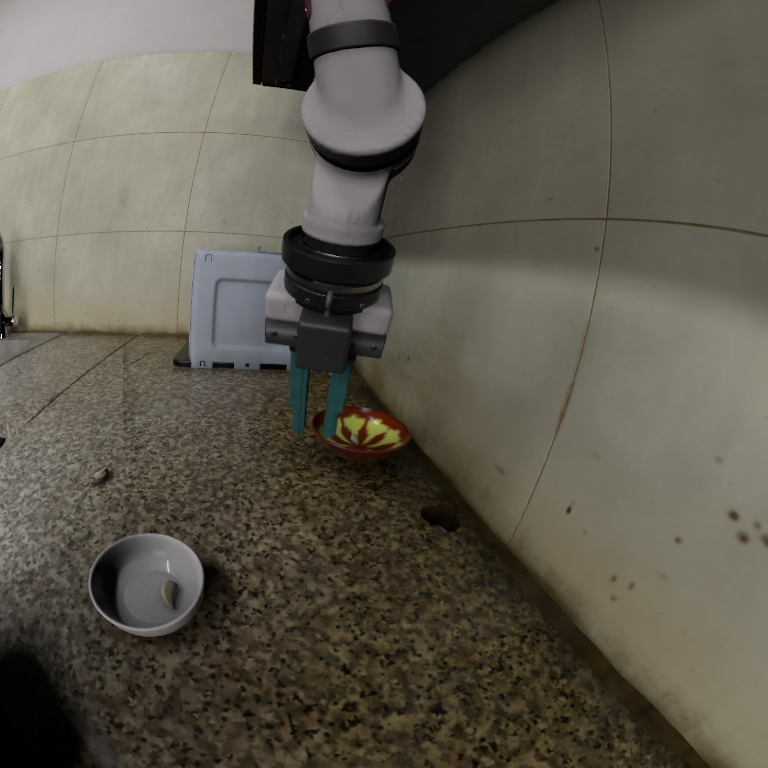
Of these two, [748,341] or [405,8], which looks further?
[405,8]

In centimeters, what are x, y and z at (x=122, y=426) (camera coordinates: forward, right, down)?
(34.9, -35.2, 5.7)

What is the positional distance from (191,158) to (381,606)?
3.452ft

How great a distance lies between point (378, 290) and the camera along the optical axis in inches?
7.76

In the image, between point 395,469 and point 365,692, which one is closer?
point 365,692

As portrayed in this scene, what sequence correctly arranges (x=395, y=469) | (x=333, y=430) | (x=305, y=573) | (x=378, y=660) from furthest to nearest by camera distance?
(x=395, y=469)
(x=333, y=430)
(x=305, y=573)
(x=378, y=660)

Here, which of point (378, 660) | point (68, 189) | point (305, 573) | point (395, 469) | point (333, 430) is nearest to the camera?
point (378, 660)

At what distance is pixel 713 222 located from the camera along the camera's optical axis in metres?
0.109

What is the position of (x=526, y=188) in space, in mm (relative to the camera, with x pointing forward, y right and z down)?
(262, 137, -188)

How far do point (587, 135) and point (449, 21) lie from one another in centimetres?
28.4

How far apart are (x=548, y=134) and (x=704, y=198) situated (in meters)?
0.171

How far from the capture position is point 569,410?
0.228 metres

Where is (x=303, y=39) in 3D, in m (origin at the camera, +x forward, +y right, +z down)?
(0.300, -0.123, -0.527)

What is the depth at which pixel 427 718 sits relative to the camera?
0.122 metres

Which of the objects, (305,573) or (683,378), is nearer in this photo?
(683,378)

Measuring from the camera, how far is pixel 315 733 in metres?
0.105

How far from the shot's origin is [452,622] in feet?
0.645

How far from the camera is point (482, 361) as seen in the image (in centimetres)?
33.3

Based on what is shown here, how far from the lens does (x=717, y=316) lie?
117 mm

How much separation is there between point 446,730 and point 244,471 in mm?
308

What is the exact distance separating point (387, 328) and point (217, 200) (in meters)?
0.840

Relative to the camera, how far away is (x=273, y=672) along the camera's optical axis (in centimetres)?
13.9

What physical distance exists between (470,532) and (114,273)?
1.046 meters
